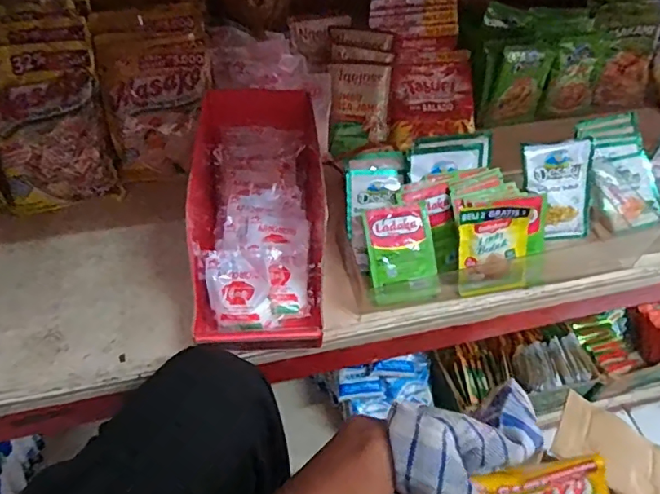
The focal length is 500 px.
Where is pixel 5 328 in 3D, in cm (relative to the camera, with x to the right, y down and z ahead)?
(-29.5, 7.4, 45.3)

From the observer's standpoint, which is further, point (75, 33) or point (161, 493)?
point (75, 33)

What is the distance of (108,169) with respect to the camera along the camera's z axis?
0.553 metres

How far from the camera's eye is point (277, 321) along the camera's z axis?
445 mm

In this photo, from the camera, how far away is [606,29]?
715 mm

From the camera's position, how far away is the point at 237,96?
52.6 centimetres

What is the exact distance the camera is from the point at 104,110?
0.547 m

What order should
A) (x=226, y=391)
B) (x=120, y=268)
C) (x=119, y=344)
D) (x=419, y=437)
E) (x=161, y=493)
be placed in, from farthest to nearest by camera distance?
(x=120, y=268), (x=119, y=344), (x=226, y=391), (x=161, y=493), (x=419, y=437)

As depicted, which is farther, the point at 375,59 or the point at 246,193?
the point at 375,59

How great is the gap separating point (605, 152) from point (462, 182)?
20.5cm

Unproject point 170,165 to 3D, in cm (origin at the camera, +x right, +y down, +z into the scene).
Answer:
(-18.3, -9.4, 57.8)

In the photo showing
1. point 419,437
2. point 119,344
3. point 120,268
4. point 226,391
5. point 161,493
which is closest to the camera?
point 419,437

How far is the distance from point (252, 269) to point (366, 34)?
1.173 ft

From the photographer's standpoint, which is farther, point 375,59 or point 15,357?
point 375,59

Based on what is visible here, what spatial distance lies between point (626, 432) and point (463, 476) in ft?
1.801

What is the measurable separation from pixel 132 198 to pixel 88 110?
10.3 cm

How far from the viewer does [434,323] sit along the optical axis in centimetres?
48.7

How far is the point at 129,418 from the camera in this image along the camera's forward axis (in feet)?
1.218

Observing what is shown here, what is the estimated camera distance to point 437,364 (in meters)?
0.835

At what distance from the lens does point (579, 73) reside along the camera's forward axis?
69.4cm

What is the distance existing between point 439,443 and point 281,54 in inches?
18.38

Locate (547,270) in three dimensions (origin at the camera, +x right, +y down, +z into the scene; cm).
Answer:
(23.4, 2.5, 54.0)

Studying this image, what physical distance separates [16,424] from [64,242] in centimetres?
18.4
